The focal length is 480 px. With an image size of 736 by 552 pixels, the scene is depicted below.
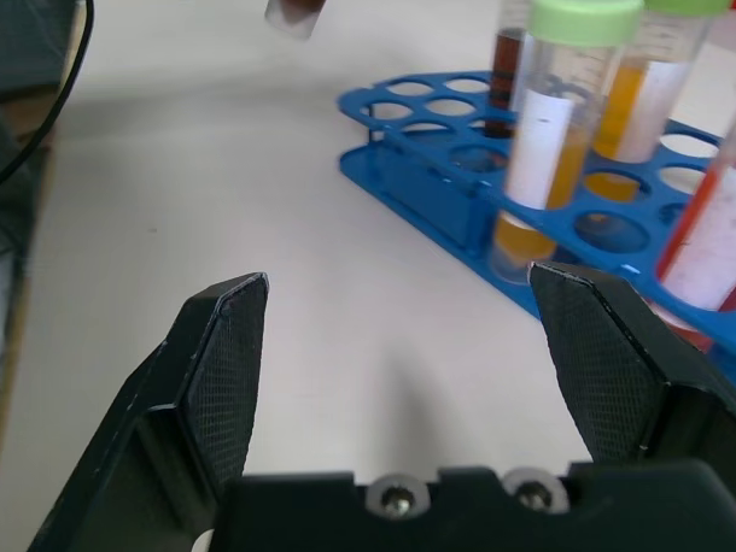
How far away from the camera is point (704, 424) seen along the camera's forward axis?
6.2 cm

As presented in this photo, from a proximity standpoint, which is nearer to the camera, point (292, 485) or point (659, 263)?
point (292, 485)

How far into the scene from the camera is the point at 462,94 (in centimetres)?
28.6

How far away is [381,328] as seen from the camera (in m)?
0.211

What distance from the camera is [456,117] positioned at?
0.265m

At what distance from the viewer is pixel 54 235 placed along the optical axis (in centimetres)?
25.8

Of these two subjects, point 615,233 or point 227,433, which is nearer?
point 227,433

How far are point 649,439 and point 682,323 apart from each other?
0.388 ft

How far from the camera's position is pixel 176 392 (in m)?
0.061

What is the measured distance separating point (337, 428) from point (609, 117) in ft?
0.604

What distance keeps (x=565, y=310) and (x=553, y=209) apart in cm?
12.2

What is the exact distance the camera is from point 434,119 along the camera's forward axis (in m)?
0.264

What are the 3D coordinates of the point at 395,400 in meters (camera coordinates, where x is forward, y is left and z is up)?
(0.184, -0.010, -0.048)

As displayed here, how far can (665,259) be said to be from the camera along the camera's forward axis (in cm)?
16.2

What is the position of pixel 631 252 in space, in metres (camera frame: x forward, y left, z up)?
(0.199, -0.110, 0.010)

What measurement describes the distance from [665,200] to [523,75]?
0.097 metres

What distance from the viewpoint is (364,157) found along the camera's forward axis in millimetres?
304

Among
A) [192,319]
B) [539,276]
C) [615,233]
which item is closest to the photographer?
[192,319]

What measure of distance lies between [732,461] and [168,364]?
0.074 metres

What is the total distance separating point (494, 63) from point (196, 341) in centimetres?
24.2

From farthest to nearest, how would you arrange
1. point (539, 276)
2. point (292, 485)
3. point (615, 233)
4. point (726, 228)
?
point (615, 233) → point (726, 228) → point (539, 276) → point (292, 485)

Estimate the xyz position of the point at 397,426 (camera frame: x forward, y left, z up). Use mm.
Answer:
(176, -11, -56)

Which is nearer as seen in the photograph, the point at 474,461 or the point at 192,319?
the point at 192,319
